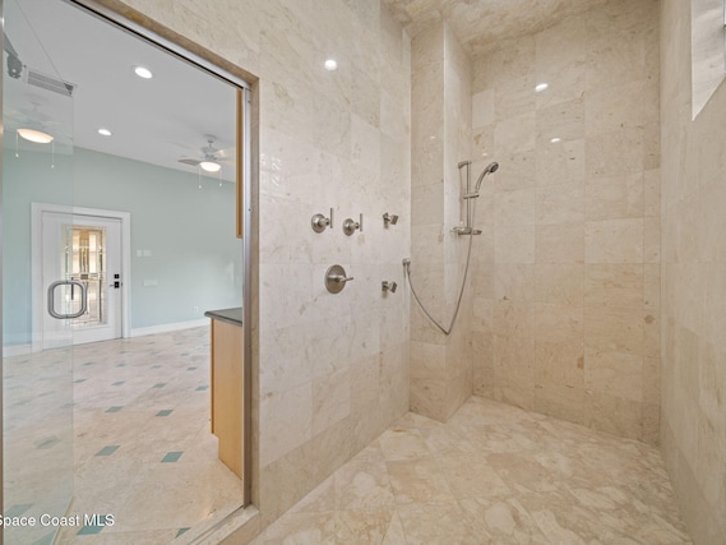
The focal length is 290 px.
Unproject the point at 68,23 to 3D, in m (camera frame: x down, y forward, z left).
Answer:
(-1.59, 1.78, 1.88)

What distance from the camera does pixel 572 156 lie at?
210 centimetres

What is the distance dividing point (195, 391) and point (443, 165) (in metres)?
2.80

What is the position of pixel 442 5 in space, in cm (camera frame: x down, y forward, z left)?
(-171, 191, -50)

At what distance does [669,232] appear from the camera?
1.65 metres

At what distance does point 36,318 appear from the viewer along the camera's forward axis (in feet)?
3.66

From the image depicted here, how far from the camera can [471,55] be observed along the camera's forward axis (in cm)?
241

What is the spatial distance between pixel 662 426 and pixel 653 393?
0.19 m

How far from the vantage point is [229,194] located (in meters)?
5.53

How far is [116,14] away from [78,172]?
14.3 feet

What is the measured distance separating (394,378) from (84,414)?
7.64 ft

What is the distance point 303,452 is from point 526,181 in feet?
7.60

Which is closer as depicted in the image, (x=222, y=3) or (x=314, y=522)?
(x=222, y=3)

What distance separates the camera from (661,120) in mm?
1831

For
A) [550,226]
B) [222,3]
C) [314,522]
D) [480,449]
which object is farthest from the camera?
[550,226]

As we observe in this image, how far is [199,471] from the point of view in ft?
5.15

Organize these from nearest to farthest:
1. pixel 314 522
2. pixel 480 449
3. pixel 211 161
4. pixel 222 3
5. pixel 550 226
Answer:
pixel 222 3
pixel 314 522
pixel 480 449
pixel 550 226
pixel 211 161

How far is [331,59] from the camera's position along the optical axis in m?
1.53

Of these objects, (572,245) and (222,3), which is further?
(572,245)

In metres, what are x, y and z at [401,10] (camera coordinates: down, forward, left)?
(-1.72, 1.94, -0.24)

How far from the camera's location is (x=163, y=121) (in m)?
3.19

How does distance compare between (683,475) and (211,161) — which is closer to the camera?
(683,475)

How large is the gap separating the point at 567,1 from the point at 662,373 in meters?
2.38
